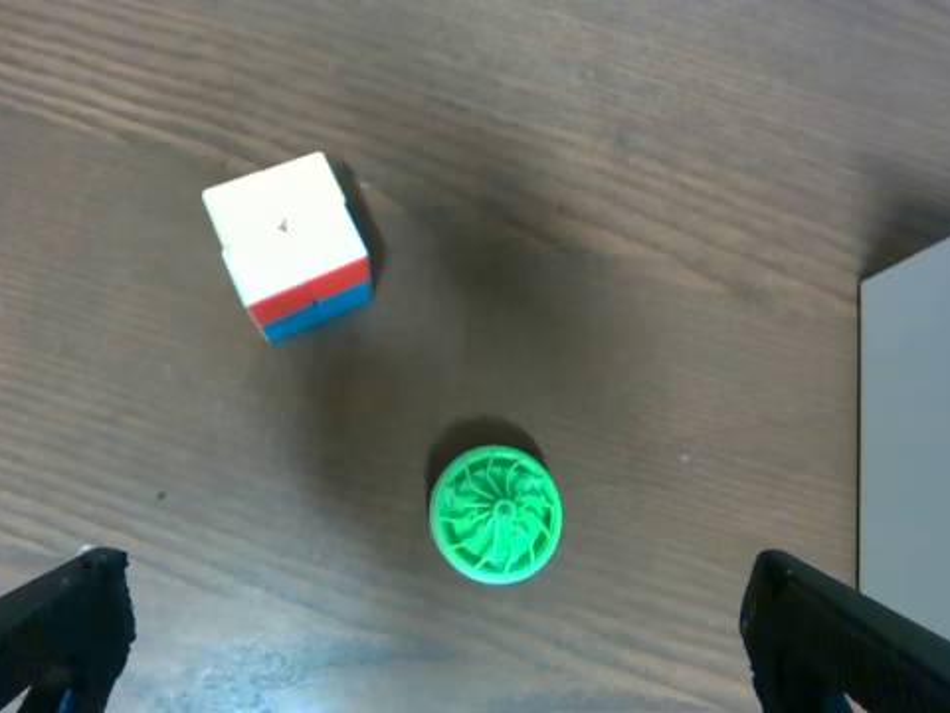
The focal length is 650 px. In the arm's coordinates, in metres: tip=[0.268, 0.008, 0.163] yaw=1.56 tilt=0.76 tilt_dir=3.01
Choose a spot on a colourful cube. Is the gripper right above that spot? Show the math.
Colourful cube: at (293, 248)
Going straight down, the gripper lands at: (377, 564)
Gap right in the image ≈ -0.037 m
Gap up in the image ≈ 0.112 m
Image right, in the arm's axes = (cos(yaw), sin(yaw)) = (cos(1.56), sin(1.56)) = (0.011, 1.000)
Image up, in the arm's axes = (-sin(yaw), cos(yaw)) = (-1.000, 0.011)
Move = gap right * image right + gap up * image up = -0.037 * (0.011, 1.000) + 0.112 * (-1.000, 0.011) = (-0.112, -0.036) m
New position = tip + move = (0.268, 0.008) + (-0.112, -0.036) = (0.156, -0.028) m
Distance to move = sqrt((-0.112)^2 + (-0.036)^2) = 0.118 m
Lined up (within 0.02 m)? 0.118 >= 0.02, so no
